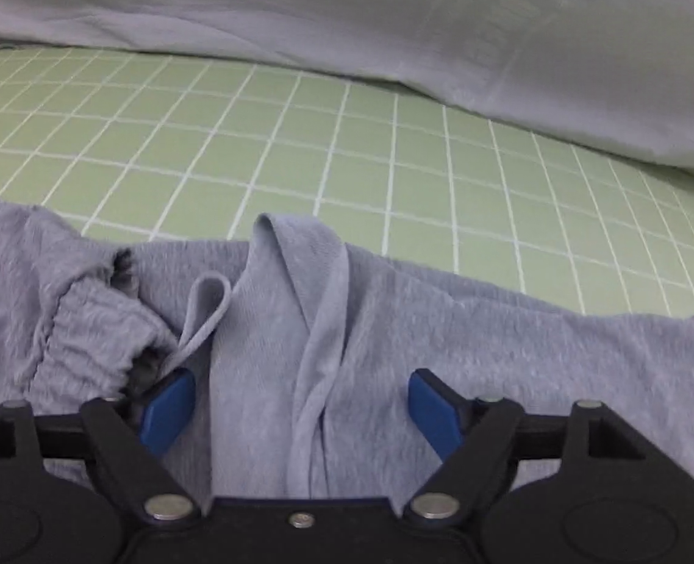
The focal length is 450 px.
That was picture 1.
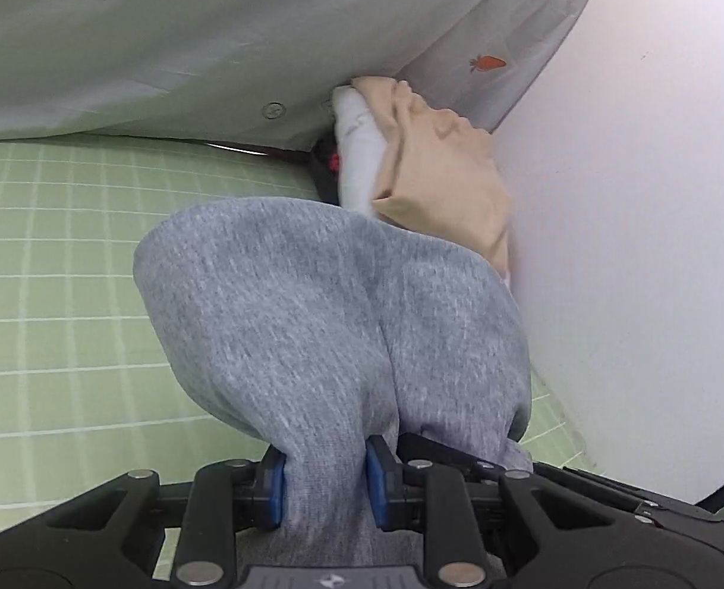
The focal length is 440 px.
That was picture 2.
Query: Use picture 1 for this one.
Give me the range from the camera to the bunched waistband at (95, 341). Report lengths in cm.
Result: 11.5cm
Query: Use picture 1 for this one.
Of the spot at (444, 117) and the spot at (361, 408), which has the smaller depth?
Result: the spot at (361, 408)
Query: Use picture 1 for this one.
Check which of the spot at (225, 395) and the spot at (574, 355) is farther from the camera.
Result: the spot at (574, 355)
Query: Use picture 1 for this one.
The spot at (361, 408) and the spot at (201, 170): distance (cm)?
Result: 17.5cm
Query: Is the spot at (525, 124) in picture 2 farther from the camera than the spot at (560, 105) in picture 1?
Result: yes
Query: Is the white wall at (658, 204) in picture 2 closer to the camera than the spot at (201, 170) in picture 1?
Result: no
